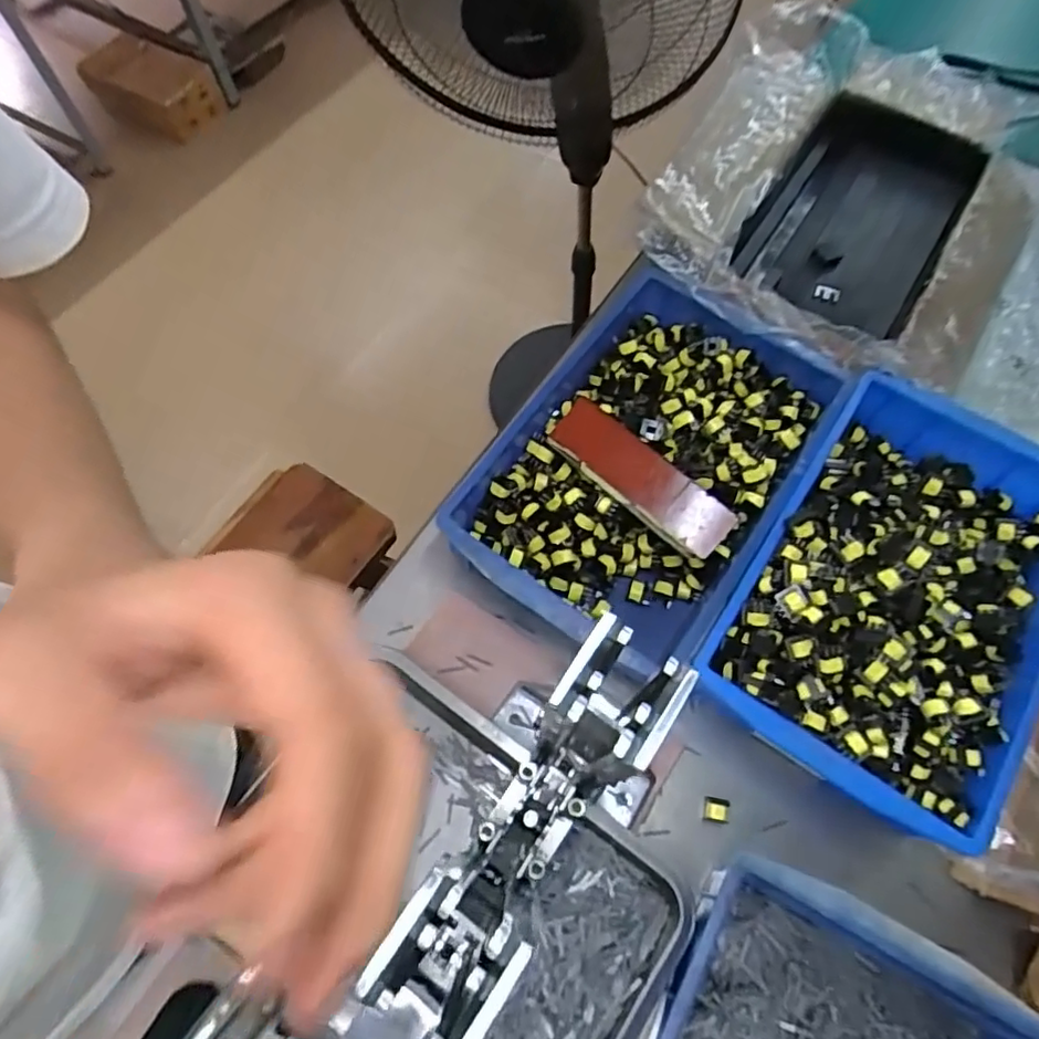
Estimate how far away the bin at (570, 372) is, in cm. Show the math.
Opposite edges: (721, 317), (542, 621)
Actual span ≈ 33.8 cm
Span in pixels = sqrt((721 - 542)^2 + (621 - 317)^2) = 353 px
Focal length ≈ 670 px
Depth = focal length * actual span / span in pixels = 670 * 33.8 / 353 = 64.2 cm
